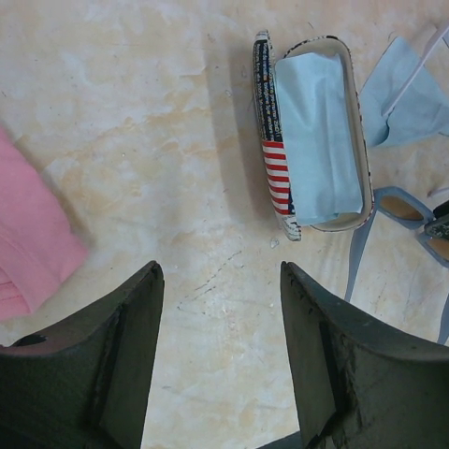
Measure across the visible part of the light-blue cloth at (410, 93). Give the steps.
Real size ≈ 11.0 cm
Endpoints: (404, 40), (417, 141)
Size in pixels = √((417 − 404)² + (141 − 40)²) = 102 px
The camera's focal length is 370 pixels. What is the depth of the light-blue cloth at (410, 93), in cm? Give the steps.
Depth = focal length × real size / size in pixels = 370 × 11.0 / 102 = 39.9 cm
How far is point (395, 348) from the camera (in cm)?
6.6
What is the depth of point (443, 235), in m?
0.323
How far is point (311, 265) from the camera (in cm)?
32.4
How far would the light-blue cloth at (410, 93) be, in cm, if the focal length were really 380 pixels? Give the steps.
Depth = focal length × real size / size in pixels = 380 × 11.0 / 102 = 41.0 cm
